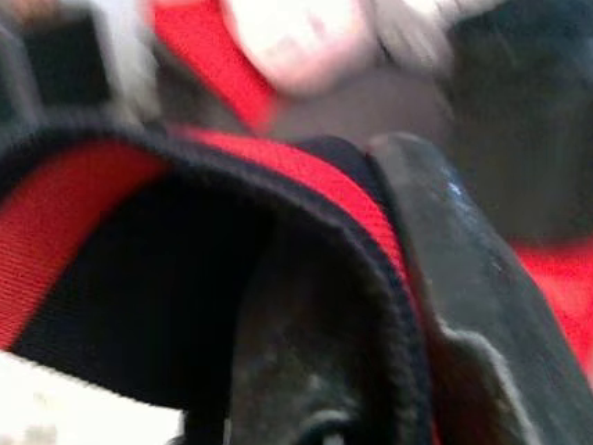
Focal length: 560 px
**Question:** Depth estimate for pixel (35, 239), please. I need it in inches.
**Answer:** around 3in

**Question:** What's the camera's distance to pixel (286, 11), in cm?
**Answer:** around 113cm

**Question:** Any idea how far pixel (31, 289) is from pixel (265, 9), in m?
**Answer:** around 1.13m

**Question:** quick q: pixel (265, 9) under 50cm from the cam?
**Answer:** no

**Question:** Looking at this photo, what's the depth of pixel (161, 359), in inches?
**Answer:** around 3in

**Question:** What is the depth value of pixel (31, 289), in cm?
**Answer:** around 7cm

